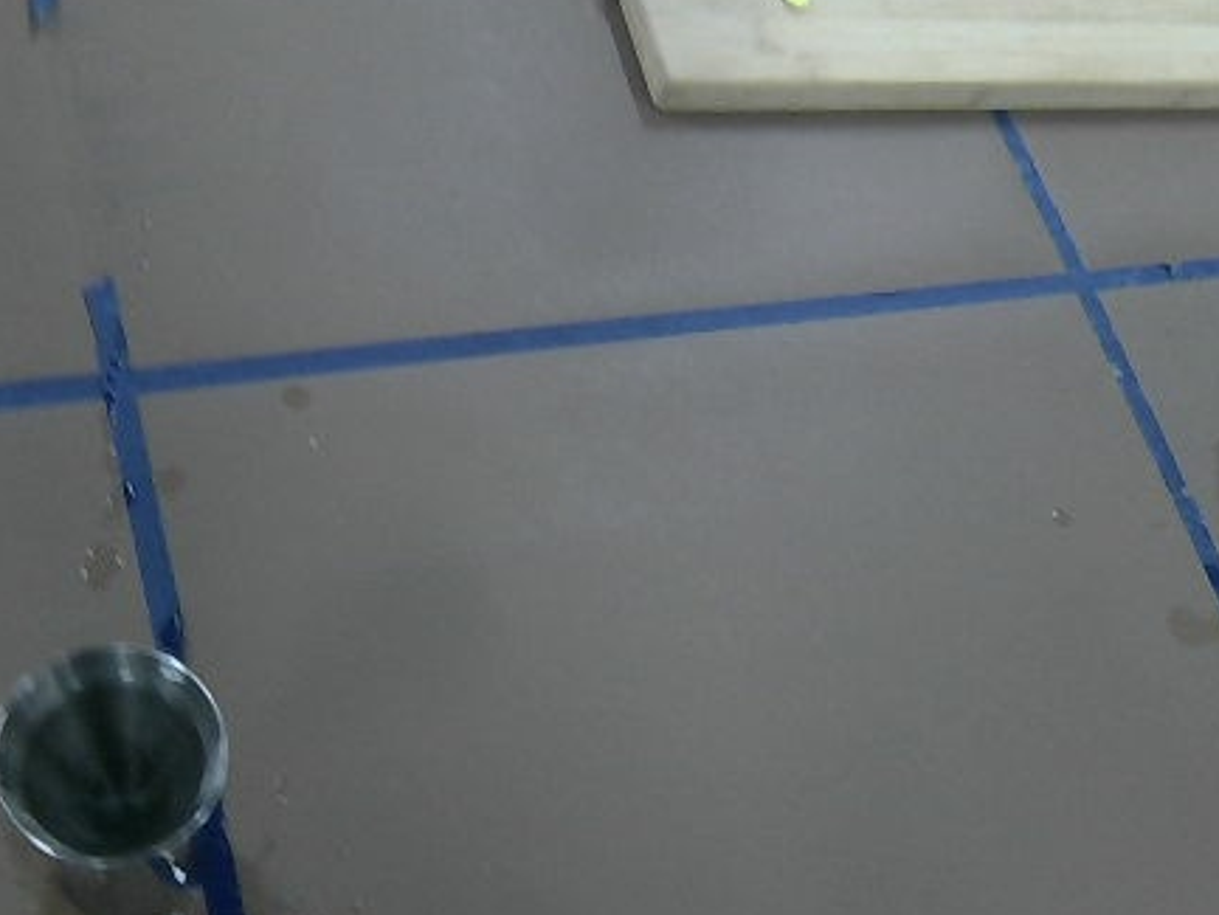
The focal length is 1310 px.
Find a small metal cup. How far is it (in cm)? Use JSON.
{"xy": [111, 739], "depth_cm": 31.1}
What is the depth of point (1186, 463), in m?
0.55
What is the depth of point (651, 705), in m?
0.44
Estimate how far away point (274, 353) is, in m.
0.46
